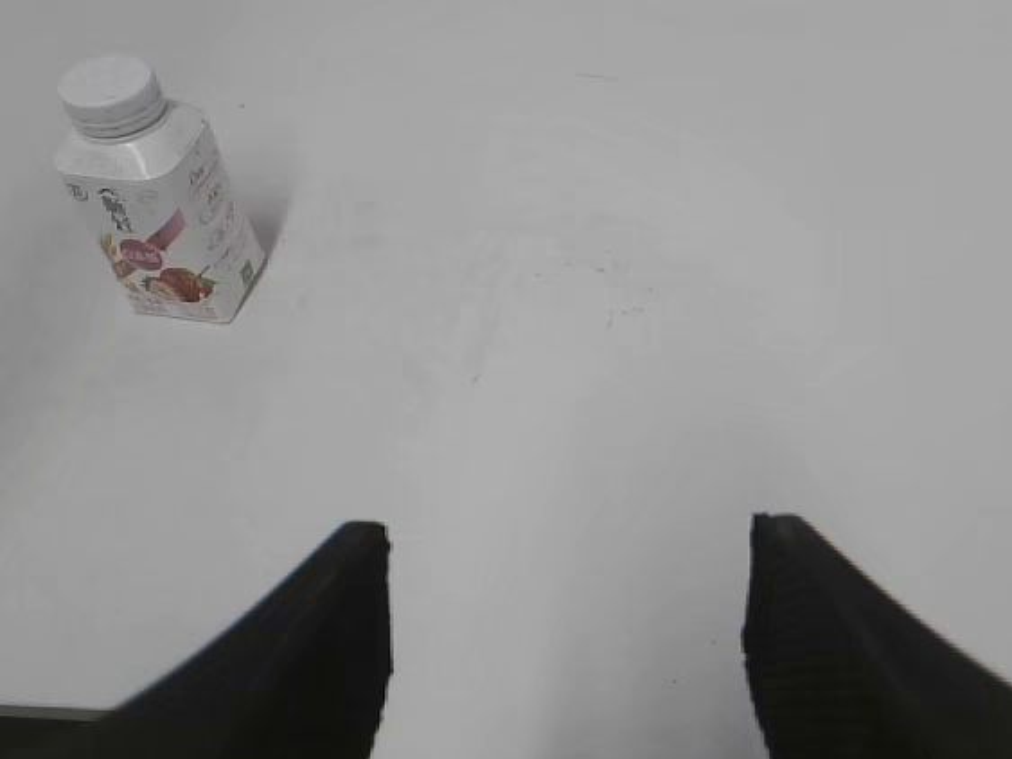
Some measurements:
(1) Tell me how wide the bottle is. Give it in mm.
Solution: 65
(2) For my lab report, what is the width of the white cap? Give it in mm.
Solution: 38
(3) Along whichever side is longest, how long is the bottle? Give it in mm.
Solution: 129
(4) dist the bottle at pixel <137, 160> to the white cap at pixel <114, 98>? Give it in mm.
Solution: 27
